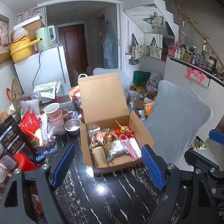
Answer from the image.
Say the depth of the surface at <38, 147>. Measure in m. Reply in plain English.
Seen from the camera, the surface at <38, 147> lies at a depth of 0.412 m.
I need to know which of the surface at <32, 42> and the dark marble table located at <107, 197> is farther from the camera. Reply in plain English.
Comparing the dark marble table located at <107, 197> and the surface at <32, 42>, the more distant object is the surface at <32, 42>.
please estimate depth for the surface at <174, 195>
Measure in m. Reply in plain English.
Relative to the camera, the surface at <174, 195> sits at a depth of 0.042 m.
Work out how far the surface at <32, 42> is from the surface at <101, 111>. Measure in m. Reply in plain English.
The surface at <101, 111> lies at a distance from the surface at <32, 42> of about 0.831 m.
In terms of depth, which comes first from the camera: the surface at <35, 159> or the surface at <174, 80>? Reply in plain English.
The surface at <35, 159> and the surface at <174, 80> differ in depth, and the closer of them is the surface at <35, 159>.
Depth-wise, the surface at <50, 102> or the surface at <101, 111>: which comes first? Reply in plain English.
From the camera's viewpoint, the closer of the surface at <50, 102> and the surface at <101, 111> is the surface at <101, 111>.
